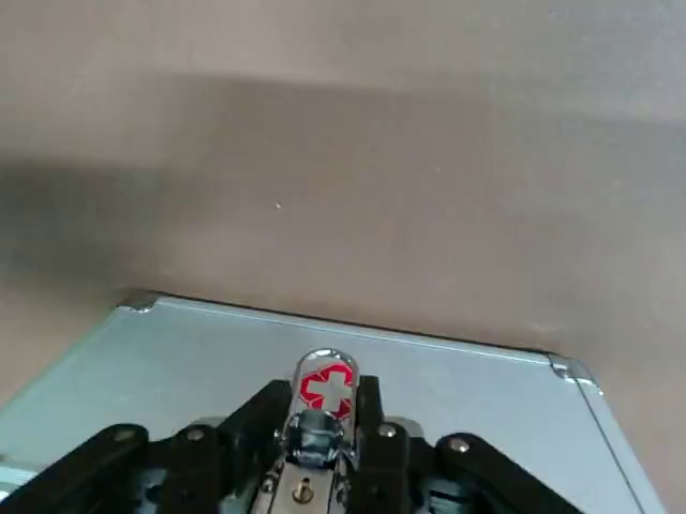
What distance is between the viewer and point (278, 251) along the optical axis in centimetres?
21.1

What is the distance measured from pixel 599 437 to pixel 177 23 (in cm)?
23.9

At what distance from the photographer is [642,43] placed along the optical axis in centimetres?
15.1

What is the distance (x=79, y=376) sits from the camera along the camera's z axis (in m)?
0.17

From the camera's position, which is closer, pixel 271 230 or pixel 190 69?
pixel 190 69

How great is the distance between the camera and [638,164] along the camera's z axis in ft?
0.56

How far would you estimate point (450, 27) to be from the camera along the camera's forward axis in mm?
157

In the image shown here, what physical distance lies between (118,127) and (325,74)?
10.1 centimetres

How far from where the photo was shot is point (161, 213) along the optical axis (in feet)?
0.69

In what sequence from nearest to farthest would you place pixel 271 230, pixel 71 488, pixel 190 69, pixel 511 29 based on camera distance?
pixel 71 488 → pixel 511 29 → pixel 190 69 → pixel 271 230

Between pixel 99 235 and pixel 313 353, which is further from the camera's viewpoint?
pixel 99 235

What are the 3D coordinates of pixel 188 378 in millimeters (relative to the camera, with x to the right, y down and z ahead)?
(-65, 48, 171)

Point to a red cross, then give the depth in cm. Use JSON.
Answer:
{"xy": [324, 389], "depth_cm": 17.1}

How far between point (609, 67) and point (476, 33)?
0.170 ft

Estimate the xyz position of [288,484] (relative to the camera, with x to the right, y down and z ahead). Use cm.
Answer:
(-1.6, 6.4, 11.8)

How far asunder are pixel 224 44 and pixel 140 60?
3.9 centimetres

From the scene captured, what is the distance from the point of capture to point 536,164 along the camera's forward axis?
0.573 ft

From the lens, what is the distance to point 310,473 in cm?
12.3
